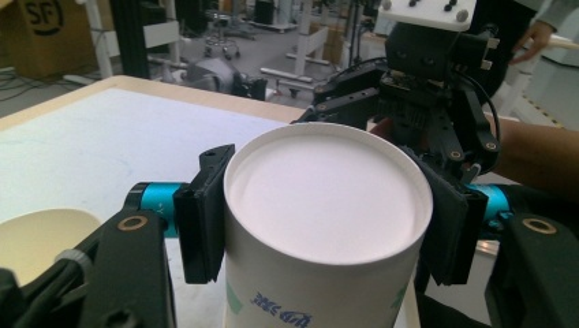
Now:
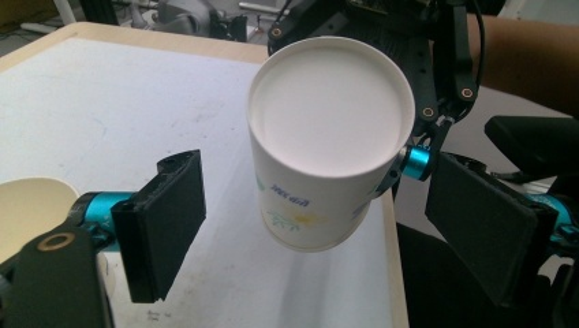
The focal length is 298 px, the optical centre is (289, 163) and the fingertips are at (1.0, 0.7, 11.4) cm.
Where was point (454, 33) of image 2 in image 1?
[469, 106]
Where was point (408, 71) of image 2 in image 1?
[433, 129]
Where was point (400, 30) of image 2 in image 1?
[422, 103]
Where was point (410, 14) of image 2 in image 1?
[429, 91]
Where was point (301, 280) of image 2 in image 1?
out of view
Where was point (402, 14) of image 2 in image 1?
[422, 90]
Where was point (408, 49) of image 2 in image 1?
[430, 115]
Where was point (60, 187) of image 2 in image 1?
[85, 218]
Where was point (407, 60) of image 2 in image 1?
[431, 122]
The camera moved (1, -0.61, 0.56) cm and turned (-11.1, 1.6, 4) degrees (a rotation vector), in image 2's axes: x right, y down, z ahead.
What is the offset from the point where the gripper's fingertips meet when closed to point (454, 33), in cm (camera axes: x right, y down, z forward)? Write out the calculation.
Same point in image 1: (469, 106)
Lens distortion: small, but there's too little parallax to triangulate reliably
Depth by eye ≈ 15.2 cm
Right of the camera = (x − centre x) × depth ÷ focal length = (454 − 289) × 15.2 ÷ 298 = 8.4 cm
Down from the camera = (y − centre y) × depth ÷ focal length = (33 − 163) × 15.2 ÷ 298 = -6.6 cm
Offset = (right, down, depth) − fingertips = (8.4, -6.6, 15.2) − (1.0, 0.7, 11.4) = (7.4, -7.3, 3.8) cm
Would the fingertips close on that exact spot? no
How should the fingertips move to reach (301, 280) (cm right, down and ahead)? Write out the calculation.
Same point in image 1: out of view, so can't triangulate
Depth by eye ≈ 22.4 cm
Right of the camera = (x − centre x) × depth ÷ focal length = (301 − 289) × 22.4 ÷ 298 = 0.9 cm
Down from the camera = (y − centre y) × depth ÷ focal length = (280 − 163) × 22.4 ÷ 298 = 8.8 cm
Offset = (right, down, depth) − fingertips = (0.9, 8.8, 22.4) − (1.0, 0.7, 11.4) = (-0.1, 8.1, 11.0) cm
Would the fingertips close on that exact spot? no
